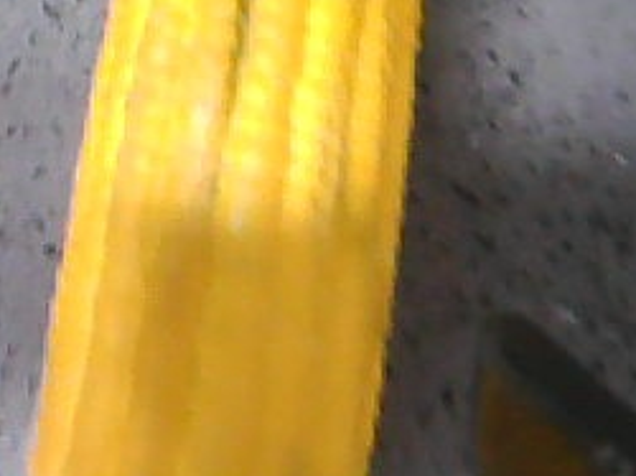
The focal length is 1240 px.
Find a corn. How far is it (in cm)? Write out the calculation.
Position in the image: (237, 207)
Edge pixels: (83, 149), (404, 187)
Apparent size = sqrt((404 - 83)^2 + (187 - 149)^2) = 323 px
Actual size ≈ 4.7 cm
Depth = focal length * actual size / apparent size = 1240 * 4.7 / 323 = 18.0 cm
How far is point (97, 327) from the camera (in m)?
0.17
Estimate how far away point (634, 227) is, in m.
0.21
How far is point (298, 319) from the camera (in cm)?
16.7
